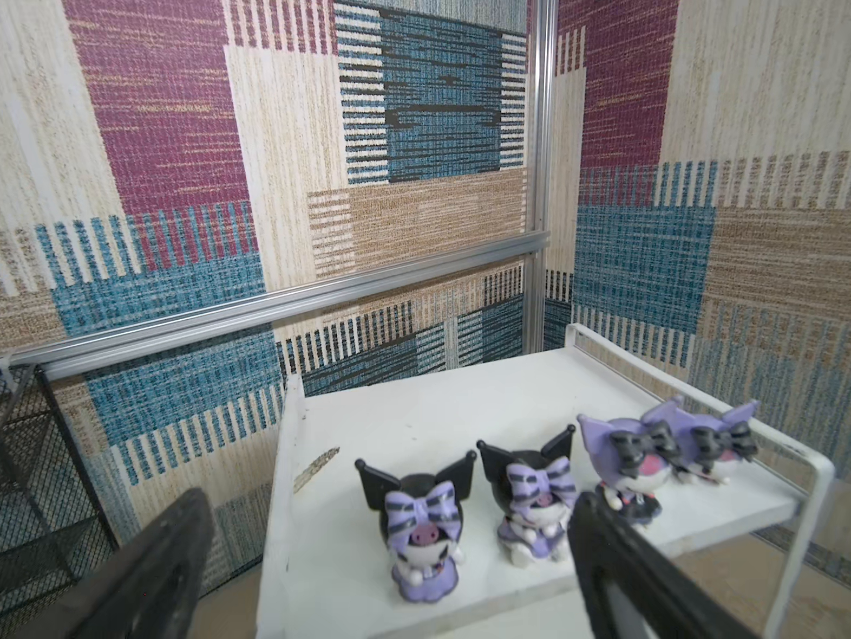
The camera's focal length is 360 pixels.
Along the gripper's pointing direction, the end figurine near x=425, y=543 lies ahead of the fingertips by 3.1 cm.
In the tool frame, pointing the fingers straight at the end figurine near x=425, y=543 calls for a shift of 1.2 cm to the right and 6.3 cm down.
